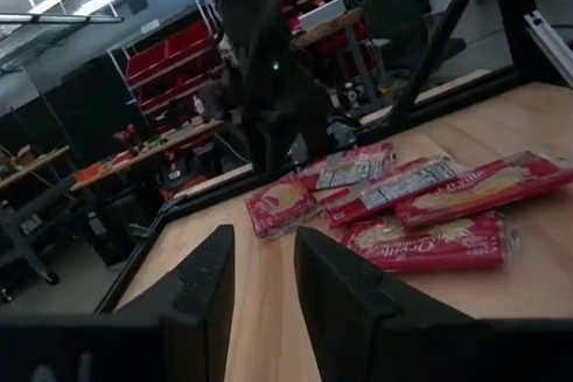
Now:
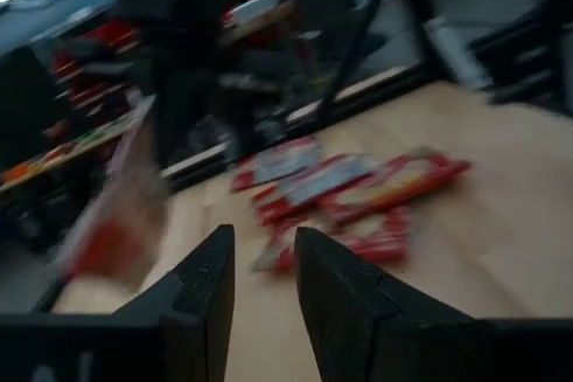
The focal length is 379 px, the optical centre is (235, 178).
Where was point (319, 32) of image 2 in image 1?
[386, 40]
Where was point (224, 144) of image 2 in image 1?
[290, 147]
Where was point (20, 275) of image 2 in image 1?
[86, 269]
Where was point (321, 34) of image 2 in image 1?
[389, 42]
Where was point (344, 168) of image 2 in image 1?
[425, 172]
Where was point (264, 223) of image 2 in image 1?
[332, 226]
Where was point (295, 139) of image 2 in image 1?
[367, 143]
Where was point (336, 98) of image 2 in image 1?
[417, 100]
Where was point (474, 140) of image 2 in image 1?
out of view
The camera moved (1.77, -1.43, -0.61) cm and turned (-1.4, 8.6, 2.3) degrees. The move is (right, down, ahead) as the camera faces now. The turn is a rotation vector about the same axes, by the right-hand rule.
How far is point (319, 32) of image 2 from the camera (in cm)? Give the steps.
In image 1: (386, 40)
Lens distortion: small
With the camera's turn undone = (386, 40) rotated by (1.4, -8.6, -2.3) degrees = (319, 31)
Parallax in y = 31 - 32 = -1 px, too small to triangulate
Depth by eye ≈ 298.7 cm
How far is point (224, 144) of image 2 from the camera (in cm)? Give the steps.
In image 1: (290, 147)
Lens distortion: small
With the camera's turn undone = (290, 147) rotated by (1.4, -8.6, -2.3) degrees = (231, 137)
Parallax in x = 231 - 224 = 7 px, too small to triangulate
Depth by eye ≈ 82.2 cm
